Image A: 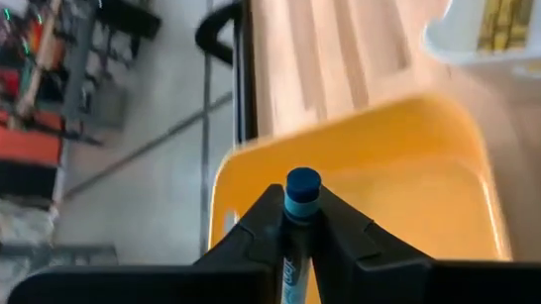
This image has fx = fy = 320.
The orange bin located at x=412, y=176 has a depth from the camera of 0.8 feet.
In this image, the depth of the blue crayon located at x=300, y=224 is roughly 0.3 feet.
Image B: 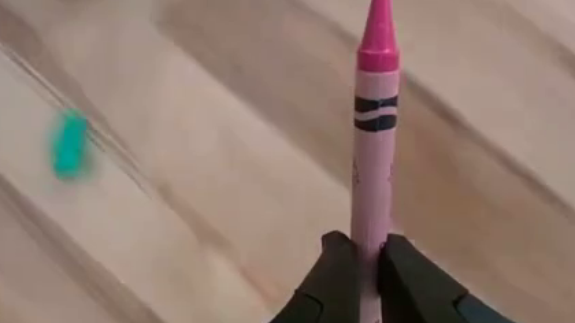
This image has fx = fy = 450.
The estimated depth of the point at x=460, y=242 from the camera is 0.5 feet.
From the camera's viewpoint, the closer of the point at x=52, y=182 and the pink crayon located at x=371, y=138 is the pink crayon located at x=371, y=138.
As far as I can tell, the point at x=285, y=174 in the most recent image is 0.5 feet from the camera.
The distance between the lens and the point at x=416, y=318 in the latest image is 0.2 feet.
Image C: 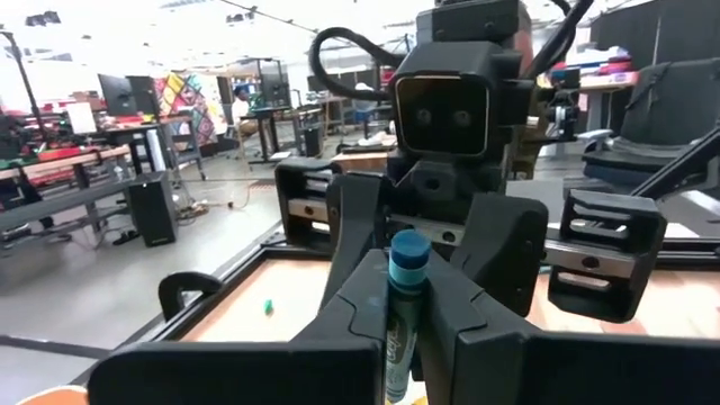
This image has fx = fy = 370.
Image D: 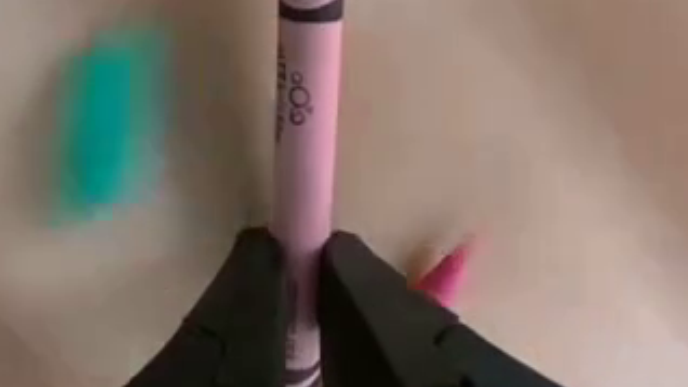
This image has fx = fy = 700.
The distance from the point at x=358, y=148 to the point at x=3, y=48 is 0.2 feet.
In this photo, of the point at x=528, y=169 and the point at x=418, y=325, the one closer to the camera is the point at x=418, y=325.
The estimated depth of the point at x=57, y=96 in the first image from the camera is 9.9 feet.
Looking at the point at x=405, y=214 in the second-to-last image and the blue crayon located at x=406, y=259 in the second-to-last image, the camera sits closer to the blue crayon located at x=406, y=259 in the second-to-last image.
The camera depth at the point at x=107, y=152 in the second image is 0.6 feet.
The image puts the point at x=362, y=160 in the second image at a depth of 0.3 feet.
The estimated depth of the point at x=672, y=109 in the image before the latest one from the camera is 7.2 feet.
